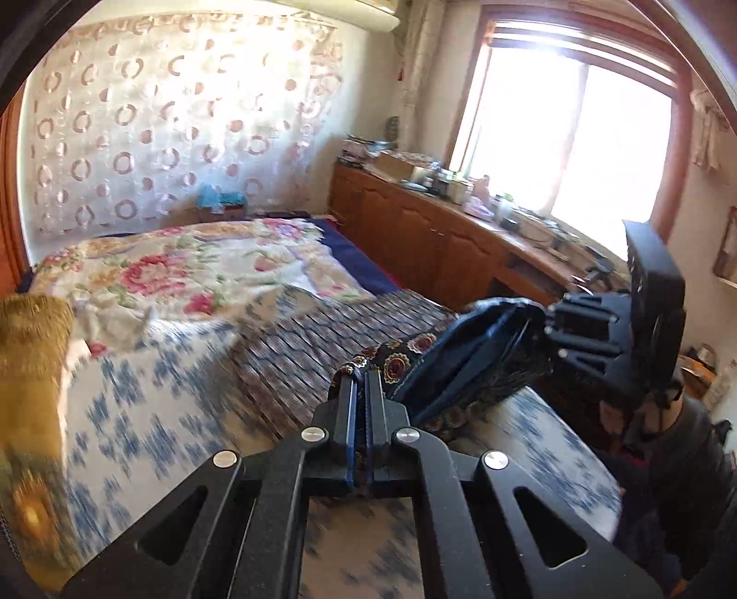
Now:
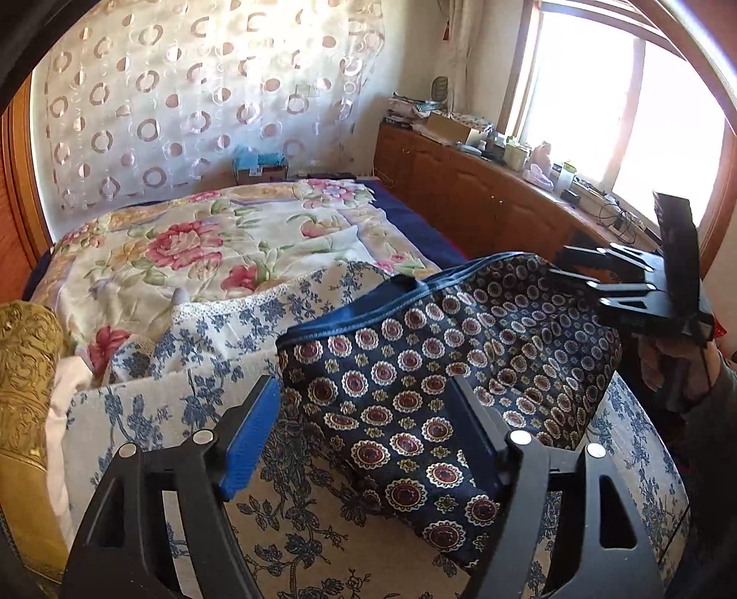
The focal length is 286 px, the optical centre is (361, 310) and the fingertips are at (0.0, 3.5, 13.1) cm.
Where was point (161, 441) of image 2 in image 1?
[139, 387]
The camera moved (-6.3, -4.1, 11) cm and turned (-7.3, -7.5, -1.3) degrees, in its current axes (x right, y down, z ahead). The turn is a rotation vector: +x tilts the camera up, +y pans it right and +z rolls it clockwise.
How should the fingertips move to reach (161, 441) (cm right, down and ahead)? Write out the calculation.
Same point in image 1: (139, 387)
Lens distortion: too large to triangulate
Depth ≈ 13.5 cm
Right of the camera ≈ -12.8 cm
Down from the camera ≈ 8.4 cm
From the fingertips = (right, down, depth) − fingertips = (-12.8, 8.4, 13.5) − (0.0, 3.5, 13.1) = (-12.8, 4.9, 0.4) cm
Would the fingertips close on that exact spot? no
